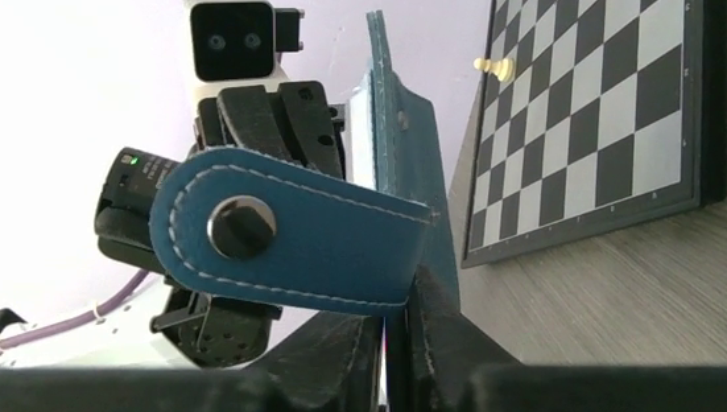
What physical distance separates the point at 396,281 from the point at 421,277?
25 millimetres

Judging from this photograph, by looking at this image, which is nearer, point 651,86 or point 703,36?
point 703,36

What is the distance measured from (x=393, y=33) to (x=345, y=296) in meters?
0.656

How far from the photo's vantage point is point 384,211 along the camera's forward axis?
0.317ft

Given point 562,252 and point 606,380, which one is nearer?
point 606,380

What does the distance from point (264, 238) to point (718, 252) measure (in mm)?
235

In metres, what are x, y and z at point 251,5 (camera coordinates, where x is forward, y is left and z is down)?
(0.289, 0.055, -0.100)

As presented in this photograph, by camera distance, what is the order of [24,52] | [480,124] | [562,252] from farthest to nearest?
[24,52] > [480,124] > [562,252]

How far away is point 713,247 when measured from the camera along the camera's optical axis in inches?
9.75

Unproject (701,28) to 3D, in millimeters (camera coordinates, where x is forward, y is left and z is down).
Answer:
(251, -156, -82)

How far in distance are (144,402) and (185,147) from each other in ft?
2.455

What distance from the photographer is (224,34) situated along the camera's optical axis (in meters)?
0.292

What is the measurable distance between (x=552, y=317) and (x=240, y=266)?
0.341 metres

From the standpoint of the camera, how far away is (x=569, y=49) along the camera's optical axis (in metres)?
0.387

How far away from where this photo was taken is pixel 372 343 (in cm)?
9.4

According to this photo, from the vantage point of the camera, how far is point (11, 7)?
0.686 metres

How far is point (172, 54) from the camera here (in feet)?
2.330

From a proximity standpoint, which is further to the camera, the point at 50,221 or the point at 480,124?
the point at 50,221

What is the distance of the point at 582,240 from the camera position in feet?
1.197

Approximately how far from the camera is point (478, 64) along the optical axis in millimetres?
497

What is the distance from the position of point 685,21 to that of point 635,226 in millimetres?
110

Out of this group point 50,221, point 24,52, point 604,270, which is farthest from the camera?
point 50,221

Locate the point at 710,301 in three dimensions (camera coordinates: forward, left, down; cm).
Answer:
(24.4, -15.6, 4.3)
